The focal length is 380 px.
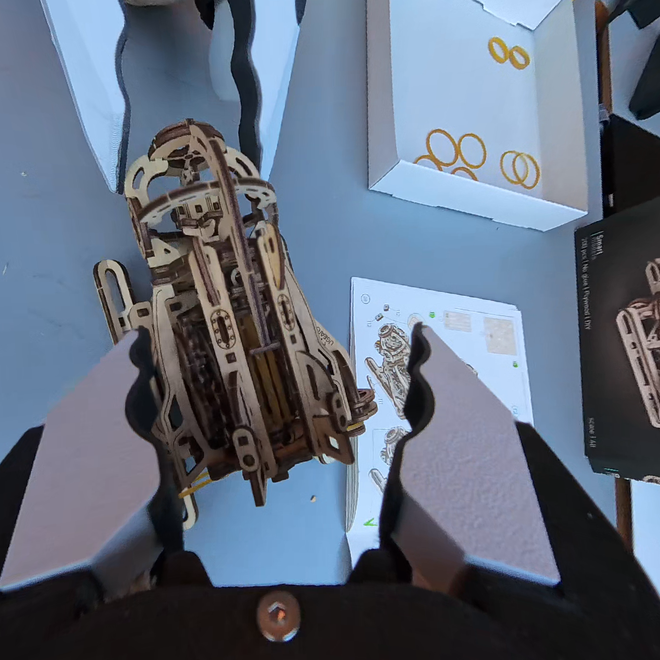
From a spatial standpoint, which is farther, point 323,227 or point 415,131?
point 415,131

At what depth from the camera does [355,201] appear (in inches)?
10.00

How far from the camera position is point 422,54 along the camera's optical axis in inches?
11.86

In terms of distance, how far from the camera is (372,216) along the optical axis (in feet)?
0.849

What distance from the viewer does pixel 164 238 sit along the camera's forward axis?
140mm

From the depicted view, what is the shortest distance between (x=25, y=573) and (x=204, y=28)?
0.274 meters

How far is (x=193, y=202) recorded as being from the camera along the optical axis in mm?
134

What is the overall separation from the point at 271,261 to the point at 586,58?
1.434 ft

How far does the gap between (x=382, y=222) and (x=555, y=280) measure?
0.168 m

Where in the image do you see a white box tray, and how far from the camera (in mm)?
(468, 206), 286 mm

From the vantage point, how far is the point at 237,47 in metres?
0.150

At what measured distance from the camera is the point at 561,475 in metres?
0.079

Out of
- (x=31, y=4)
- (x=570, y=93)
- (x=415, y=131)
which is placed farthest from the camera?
(x=570, y=93)

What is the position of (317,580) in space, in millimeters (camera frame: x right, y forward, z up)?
(-8, 202, -140)

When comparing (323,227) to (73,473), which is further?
(323,227)

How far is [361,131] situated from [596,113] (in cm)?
26.7

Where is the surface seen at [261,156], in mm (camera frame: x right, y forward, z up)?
(-29, 156, 71)

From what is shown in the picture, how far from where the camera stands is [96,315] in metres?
0.171
